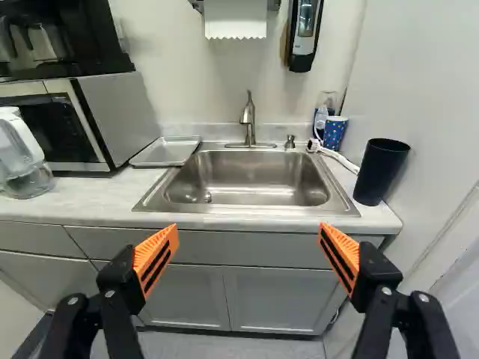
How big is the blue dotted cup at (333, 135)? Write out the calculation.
True size: about 13.9 cm
Edges: (331, 149), (338, 116)
Size in the image = sqrt((338 - 331)^2 + (149 - 116)^2) = 34 px
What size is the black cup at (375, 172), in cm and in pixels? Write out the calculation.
True size: about 18.2 cm
Edges: (362, 203), (391, 140)
Size in the image = sqrt((391 - 362)^2 + (203 - 140)^2) = 69 px
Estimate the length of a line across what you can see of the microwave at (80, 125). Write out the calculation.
True size: about 30.6 cm
Edges: (76, 78), (84, 170)
Size in the image = sqrt((84 - 76)^2 + (170 - 78)^2) = 92 px
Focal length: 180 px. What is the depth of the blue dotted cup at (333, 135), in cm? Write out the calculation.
Distance from the camera = focal length * true size / size in the image = 180 * 13.9 / 34 = 73.6 cm
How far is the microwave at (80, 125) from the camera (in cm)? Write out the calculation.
Distance from the camera = focal length * true size / size in the image = 180 * 30.6 / 92 = 59.9 cm
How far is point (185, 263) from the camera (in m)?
0.594
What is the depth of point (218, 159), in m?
0.888
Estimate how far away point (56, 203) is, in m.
0.541
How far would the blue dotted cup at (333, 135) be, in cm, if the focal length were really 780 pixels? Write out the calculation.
Distance from the camera = focal length * true size / size in the image = 780 * 13.9 / 34 = 318.9 cm
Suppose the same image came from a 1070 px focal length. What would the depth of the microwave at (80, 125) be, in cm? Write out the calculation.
Distance from the camera = focal length * true size / size in the image = 1070 * 30.6 / 92 = 355.9 cm
